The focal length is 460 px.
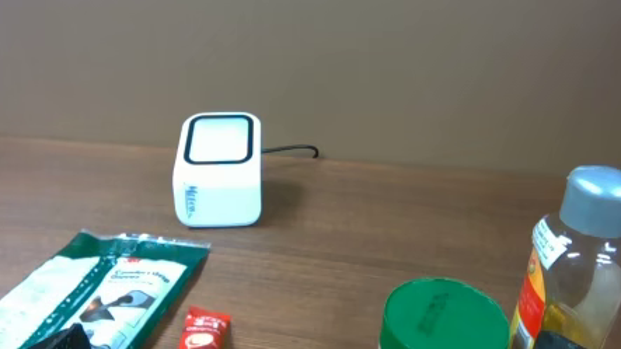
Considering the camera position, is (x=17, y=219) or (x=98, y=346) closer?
(x=98, y=346)

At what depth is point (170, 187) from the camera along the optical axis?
550 millimetres

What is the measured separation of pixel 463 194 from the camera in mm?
536

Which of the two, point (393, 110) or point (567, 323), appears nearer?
point (567, 323)

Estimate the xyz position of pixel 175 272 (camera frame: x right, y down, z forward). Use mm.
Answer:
(-119, 87, 399)

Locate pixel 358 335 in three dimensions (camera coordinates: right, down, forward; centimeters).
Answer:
(3.6, 12.1, 33.7)

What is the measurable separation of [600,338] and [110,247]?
1.291ft

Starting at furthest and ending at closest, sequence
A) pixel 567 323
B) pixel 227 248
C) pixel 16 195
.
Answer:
pixel 16 195 > pixel 227 248 > pixel 567 323

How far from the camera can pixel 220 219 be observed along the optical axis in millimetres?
467

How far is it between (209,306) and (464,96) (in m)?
0.39

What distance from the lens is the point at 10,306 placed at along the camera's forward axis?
1.125 ft

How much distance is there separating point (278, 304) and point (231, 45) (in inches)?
13.94

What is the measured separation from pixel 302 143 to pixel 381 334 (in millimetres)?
414

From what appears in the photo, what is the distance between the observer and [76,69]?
0.64 metres

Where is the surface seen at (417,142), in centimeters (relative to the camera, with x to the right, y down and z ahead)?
(13.8, -4.2, 59.3)

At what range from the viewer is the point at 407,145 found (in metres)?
0.60

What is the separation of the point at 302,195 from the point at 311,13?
21.8 cm

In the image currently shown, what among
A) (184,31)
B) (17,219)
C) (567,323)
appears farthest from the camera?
(184,31)

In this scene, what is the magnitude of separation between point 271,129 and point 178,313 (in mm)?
320

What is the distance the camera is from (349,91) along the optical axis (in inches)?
22.84

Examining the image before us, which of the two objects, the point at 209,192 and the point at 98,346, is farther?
the point at 209,192

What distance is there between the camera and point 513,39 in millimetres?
516

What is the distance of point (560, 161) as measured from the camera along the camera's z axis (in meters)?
0.57
